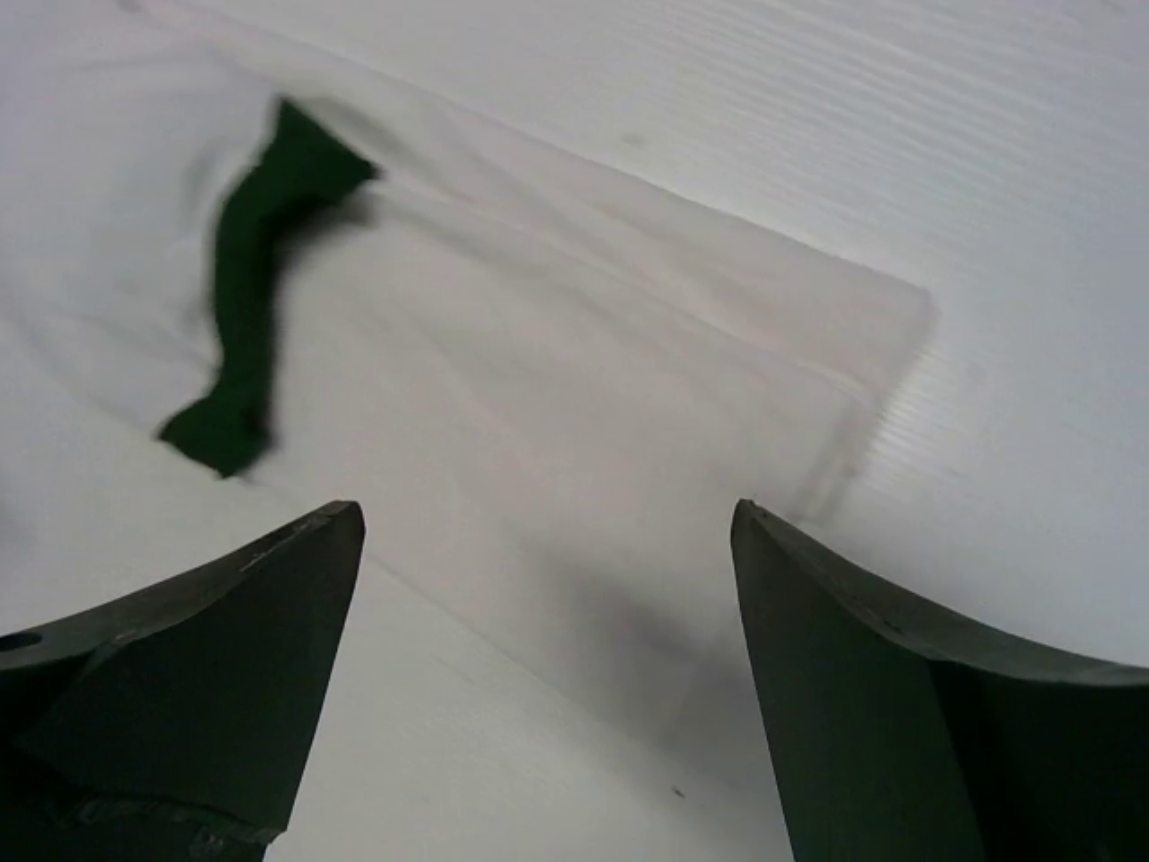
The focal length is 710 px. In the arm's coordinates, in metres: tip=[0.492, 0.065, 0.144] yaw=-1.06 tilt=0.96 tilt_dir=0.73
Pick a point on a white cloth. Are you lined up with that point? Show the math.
White cloth: pixel (593, 413)
Where the gripper would land, going straight down: (655, 498)
Error right in the image ≈ -0.024 m
Error up in the image ≈ 0.032 m
Image right, in the arm's axes = (cos(yaw), sin(yaw)) = (cos(-1.06), sin(-1.06)) = (0.489, -0.872)
Image up, in the arm's axes = (-sin(yaw), cos(yaw)) = (0.872, 0.489)
Move = error right · image right + error up · image up = -0.024 · (0.489, -0.872) + 0.032 · (0.872, 0.489) = (0.016, 0.037) m
Target = tip + move = (0.492, 0.065) + (0.016, 0.037) = (0.508, 0.102) m
Length of the move = √(0.016² + 0.037²) = 0.040 m
Lined up (within 0.02 m)? 0.040 ≥ 0.02, so no
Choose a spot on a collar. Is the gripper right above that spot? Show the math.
Collar: pixel (252, 306)
Where the gripper would land, going straight down: (655, 498)
Error right in the image ≈ -0.180 m
Error up in the image ≈ 0.082 m
Image right, in the arm's axes = (cos(yaw), sin(yaw)) = (cos(-1.06), sin(-1.06)) = (0.489, -0.872)
Image up, in the arm's axes = (-sin(yaw), cos(yaw)) = (0.872, 0.489)
Move = error right · image right + error up · image up = -0.180 · (0.489, -0.872) + 0.082 · (0.872, 0.489) = (-0.017, 0.197) m
Target = tip + move = (0.492, 0.065) + (-0.017, 0.197) = (0.475, 0.262) m
Length of the move = √((-0.017)² + 0.197²) = 0.198 m
Lined up (within 0.02 m)? 0.198 ≥ 0.02, so no
